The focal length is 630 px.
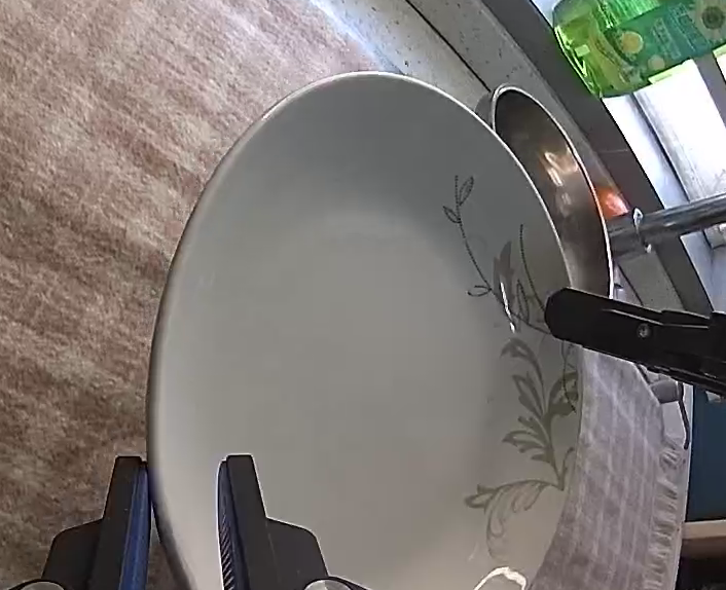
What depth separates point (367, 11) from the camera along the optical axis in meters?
0.448

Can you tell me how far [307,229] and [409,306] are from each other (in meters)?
0.050

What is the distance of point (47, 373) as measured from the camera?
0.189 meters

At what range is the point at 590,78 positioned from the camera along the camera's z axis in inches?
20.23

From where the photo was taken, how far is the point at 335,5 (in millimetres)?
418

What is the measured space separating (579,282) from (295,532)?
1.094 ft

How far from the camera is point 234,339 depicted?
0.150 meters

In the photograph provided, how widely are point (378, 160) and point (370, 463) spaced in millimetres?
89

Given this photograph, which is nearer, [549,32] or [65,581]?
[65,581]

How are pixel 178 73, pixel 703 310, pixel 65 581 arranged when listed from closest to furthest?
1. pixel 65 581
2. pixel 178 73
3. pixel 703 310

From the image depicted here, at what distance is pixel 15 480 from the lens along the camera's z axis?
17.4 cm

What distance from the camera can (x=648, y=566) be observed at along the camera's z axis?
0.572 m

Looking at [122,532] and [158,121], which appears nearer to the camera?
[122,532]

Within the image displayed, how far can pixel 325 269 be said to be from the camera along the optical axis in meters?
0.175

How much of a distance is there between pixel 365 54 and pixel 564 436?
0.813 ft

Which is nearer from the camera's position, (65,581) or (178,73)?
(65,581)

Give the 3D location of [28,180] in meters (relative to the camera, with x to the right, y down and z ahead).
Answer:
(-0.114, -0.041, 0.195)

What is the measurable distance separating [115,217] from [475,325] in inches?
5.38

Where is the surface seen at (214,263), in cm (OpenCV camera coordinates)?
(-3.3, -0.7, 14.0)

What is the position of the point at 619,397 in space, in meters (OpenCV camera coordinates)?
(0.241, 0.089, 0.546)

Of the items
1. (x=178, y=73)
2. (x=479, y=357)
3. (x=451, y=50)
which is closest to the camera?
(x=479, y=357)

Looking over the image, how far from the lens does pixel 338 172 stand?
0.573ft

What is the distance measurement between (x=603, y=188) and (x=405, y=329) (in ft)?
1.559
